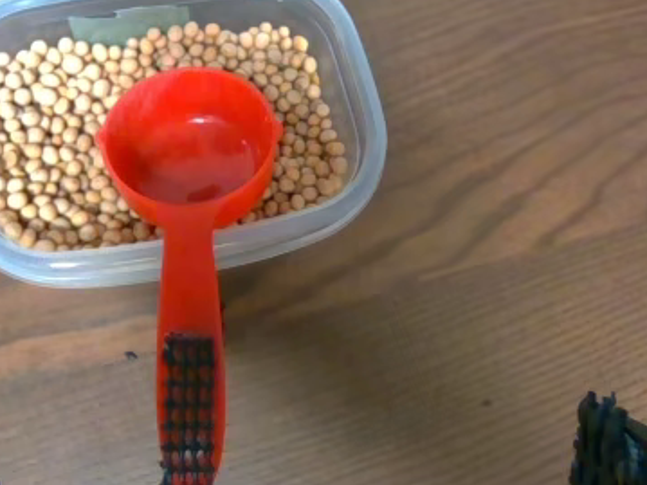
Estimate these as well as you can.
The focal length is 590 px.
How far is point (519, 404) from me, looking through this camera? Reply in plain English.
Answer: Measured from the camera, point (519, 404) is 28.0 centimeters away.
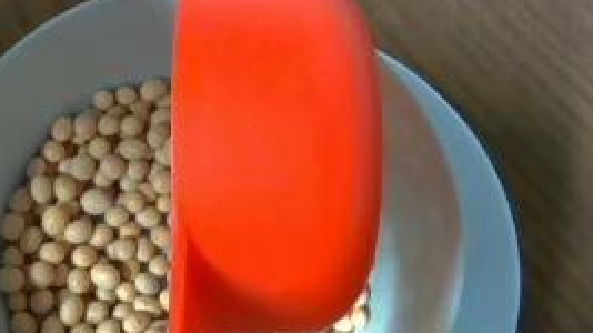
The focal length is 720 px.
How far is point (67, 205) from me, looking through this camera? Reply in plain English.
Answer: Measured from the camera, point (67, 205) is 18.2 centimeters away.
